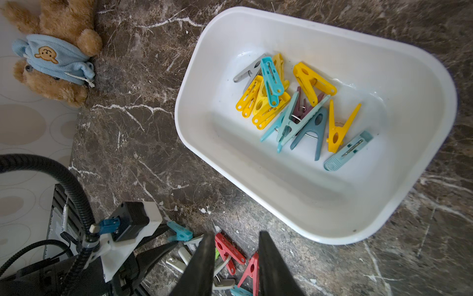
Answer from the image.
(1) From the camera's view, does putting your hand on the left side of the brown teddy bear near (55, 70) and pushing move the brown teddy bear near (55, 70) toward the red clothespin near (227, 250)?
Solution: yes
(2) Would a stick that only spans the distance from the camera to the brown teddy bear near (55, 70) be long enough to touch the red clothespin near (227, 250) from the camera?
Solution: yes
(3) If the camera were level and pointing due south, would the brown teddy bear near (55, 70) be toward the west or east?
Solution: east
